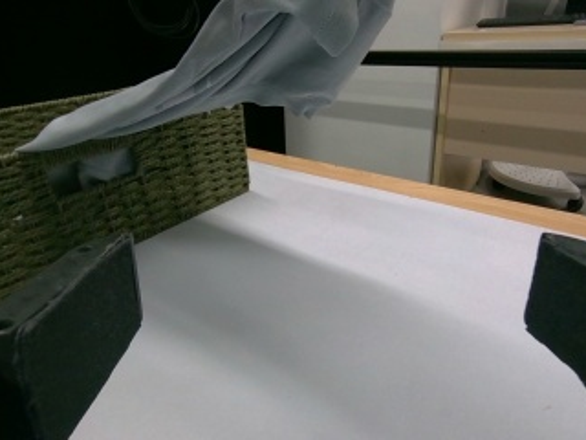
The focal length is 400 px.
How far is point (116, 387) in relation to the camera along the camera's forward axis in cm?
24.7

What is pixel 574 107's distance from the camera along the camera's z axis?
116.0cm

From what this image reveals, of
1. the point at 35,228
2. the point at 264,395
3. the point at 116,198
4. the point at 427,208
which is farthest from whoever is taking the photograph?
the point at 427,208

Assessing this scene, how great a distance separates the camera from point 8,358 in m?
0.056

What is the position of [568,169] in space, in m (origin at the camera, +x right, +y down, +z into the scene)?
(0.869, -0.159, 1.238)

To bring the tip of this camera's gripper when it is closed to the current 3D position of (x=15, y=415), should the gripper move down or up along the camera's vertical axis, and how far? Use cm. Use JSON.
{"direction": "down", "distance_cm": 2.2}

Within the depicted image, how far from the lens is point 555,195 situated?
1.644 metres

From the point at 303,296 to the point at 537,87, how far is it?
1236 mm

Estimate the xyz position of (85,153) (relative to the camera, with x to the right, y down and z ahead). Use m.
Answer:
(-0.182, -0.059, 0.349)

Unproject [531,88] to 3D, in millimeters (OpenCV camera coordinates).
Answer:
(734, -402, 1206)

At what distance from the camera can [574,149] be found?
120.7 centimetres

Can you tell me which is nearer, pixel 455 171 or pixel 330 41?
pixel 330 41

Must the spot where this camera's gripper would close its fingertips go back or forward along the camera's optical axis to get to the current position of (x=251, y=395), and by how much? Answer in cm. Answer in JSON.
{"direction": "forward", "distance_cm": 12.4}

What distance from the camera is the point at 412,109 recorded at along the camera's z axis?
1431 millimetres

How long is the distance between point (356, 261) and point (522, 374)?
0.515 feet

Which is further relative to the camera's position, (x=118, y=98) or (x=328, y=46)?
(x=118, y=98)

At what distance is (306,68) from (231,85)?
5.8 cm

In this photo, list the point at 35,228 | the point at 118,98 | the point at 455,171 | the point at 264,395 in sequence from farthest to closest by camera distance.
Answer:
the point at 455,171, the point at 35,228, the point at 118,98, the point at 264,395

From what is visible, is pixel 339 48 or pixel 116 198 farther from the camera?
pixel 116 198

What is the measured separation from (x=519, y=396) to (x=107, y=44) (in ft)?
4.767

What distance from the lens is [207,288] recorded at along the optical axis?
1.101 feet

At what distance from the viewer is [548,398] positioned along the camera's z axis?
0.220m

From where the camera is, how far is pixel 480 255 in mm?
350

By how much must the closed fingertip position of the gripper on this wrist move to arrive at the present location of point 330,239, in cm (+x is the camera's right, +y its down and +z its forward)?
(2.8, 1.3, 28.2)

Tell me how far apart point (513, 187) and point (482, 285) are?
5.481 feet

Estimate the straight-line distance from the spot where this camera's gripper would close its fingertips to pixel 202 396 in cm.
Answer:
17.2

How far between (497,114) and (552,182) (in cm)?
58.9
